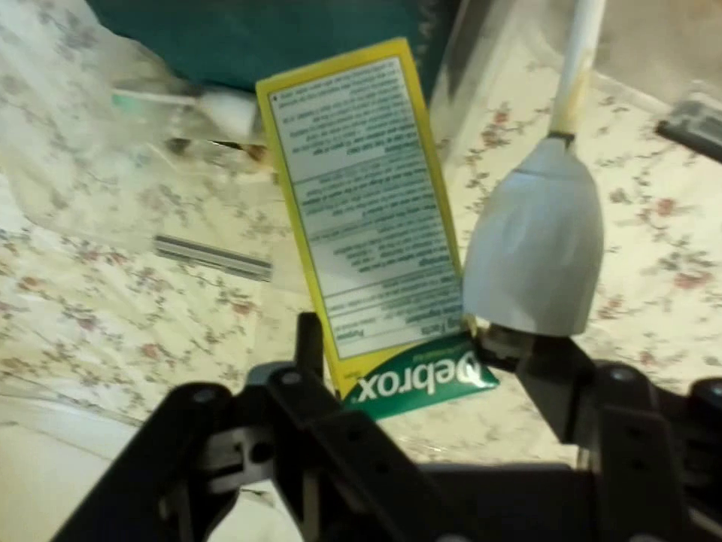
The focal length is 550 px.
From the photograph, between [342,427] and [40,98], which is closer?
[342,427]

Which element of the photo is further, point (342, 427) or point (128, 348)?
point (128, 348)

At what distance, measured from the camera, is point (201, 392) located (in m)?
0.111

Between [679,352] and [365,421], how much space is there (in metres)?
0.875

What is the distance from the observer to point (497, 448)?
1078 mm

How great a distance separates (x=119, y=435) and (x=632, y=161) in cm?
104.7

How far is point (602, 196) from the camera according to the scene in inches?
27.71

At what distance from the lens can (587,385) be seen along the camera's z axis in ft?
0.426

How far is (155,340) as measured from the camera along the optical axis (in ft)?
3.165

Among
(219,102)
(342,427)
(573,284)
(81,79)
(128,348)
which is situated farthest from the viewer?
(128,348)

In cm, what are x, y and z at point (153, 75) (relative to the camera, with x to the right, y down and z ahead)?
(-17.1, -16.0, 44.3)

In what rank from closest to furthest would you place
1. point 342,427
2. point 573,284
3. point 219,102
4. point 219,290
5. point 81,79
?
1. point 342,427
2. point 573,284
3. point 219,102
4. point 81,79
5. point 219,290

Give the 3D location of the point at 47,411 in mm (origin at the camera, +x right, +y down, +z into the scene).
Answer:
(-638, 286, 1083)

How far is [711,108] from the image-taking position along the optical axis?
36.3cm

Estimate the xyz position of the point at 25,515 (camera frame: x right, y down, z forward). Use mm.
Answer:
(-779, 567, 1228)

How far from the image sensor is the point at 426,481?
0.084 metres

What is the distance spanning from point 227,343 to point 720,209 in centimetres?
74.3

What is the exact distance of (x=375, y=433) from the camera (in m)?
0.096

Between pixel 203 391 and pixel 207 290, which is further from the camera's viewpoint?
pixel 207 290

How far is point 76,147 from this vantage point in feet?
2.328

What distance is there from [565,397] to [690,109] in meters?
0.308

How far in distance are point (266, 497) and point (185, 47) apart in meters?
1.041

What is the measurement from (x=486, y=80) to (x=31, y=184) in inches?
25.95
